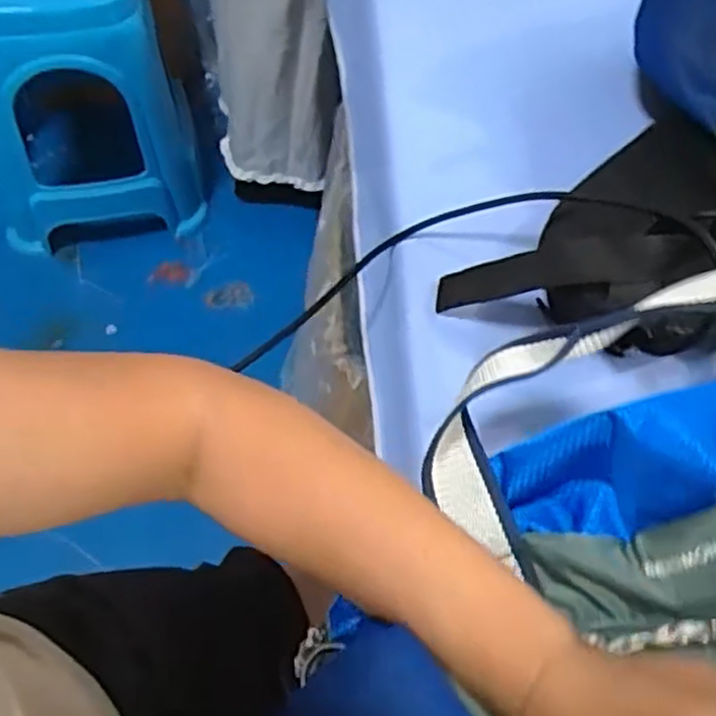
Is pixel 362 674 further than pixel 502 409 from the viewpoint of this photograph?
No

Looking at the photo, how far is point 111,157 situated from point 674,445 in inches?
69.29

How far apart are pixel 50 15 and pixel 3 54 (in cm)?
10.1

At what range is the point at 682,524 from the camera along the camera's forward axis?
0.33 meters

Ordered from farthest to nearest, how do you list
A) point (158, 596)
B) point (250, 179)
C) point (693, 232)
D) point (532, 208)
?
point (250, 179)
point (158, 596)
point (532, 208)
point (693, 232)

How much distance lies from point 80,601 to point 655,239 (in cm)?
46.8

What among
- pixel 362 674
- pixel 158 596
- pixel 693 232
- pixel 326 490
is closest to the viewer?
pixel 362 674

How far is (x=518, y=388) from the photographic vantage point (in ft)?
1.51

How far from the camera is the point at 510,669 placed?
314 millimetres

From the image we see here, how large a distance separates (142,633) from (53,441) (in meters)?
0.28

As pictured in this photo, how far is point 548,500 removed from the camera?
15.07 inches

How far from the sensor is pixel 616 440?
353mm

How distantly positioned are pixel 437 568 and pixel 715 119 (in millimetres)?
379

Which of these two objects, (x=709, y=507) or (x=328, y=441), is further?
(x=328, y=441)

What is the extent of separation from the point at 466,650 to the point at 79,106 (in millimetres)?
1707

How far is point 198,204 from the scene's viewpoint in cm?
148.9

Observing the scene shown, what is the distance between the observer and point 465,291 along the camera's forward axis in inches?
18.55

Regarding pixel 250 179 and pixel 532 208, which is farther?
pixel 250 179

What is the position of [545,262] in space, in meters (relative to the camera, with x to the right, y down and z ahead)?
(0.110, -0.056, 0.438)

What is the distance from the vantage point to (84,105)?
5.621 feet

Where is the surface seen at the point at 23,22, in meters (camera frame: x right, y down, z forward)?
(-0.500, -0.502, 1.128)

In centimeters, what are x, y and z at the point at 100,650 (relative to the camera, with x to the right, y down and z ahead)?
(-17.6, 20.0, 51.7)

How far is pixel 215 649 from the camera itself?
523 millimetres
